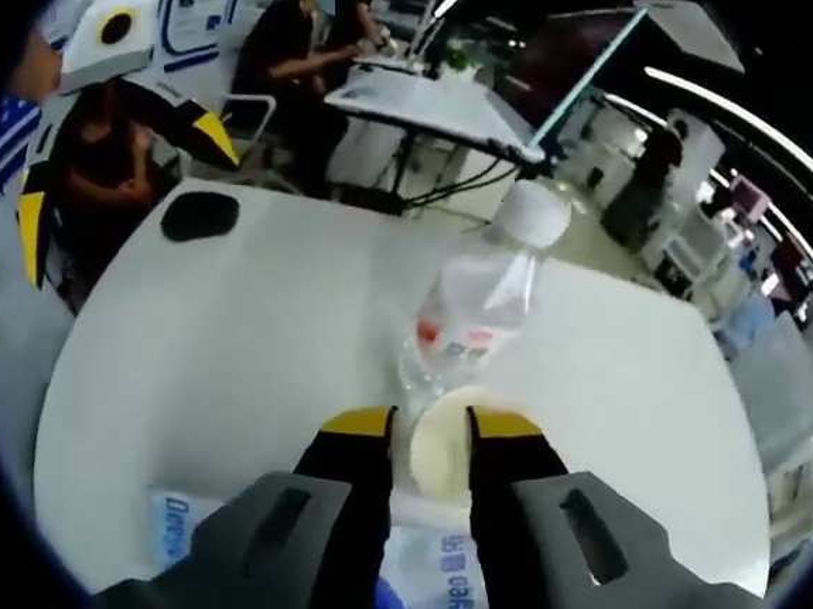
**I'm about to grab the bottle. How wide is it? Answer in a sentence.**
The width across the bottle works out to 5.3 cm.

